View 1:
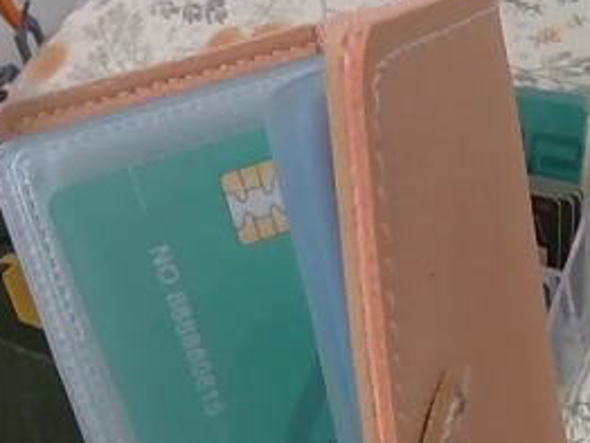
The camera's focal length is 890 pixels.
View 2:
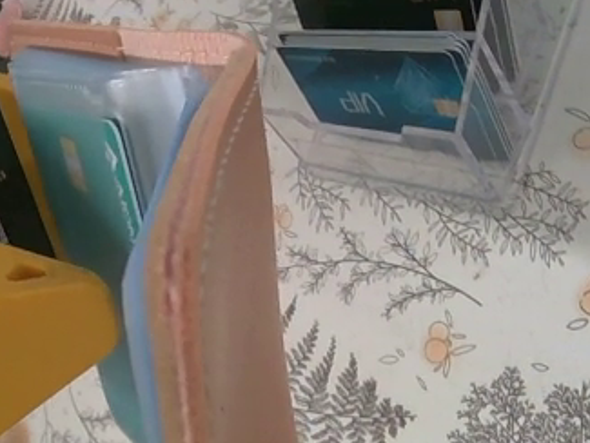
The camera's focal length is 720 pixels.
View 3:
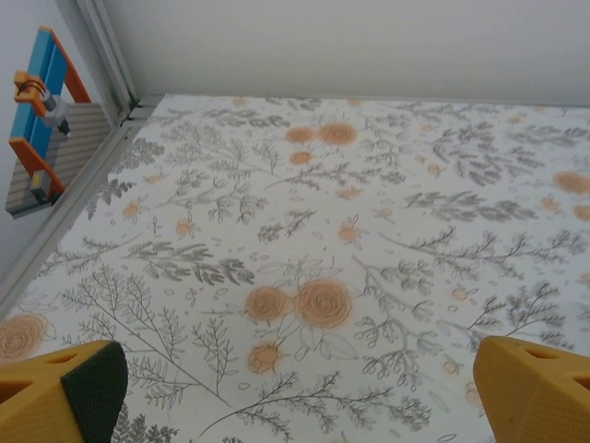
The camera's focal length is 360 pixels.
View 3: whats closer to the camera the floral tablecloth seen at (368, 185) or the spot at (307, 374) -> the spot at (307, 374)
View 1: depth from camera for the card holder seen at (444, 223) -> 101 millimeters
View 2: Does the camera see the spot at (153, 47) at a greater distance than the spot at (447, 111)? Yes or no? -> no
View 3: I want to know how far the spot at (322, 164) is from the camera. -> 361 millimeters
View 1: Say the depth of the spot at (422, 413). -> 89 millimeters
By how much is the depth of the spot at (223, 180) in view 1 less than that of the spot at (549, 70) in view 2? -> 159 millimeters
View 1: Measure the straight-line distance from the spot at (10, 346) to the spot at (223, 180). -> 50 millimeters
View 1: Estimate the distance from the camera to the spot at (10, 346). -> 144 millimeters
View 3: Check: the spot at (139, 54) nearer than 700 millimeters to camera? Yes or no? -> yes
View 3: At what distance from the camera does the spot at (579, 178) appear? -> 329 millimeters
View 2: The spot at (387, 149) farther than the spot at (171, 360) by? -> 258 millimeters
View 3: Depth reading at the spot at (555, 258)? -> 274 millimeters
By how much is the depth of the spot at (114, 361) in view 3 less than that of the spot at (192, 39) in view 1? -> 546 millimeters
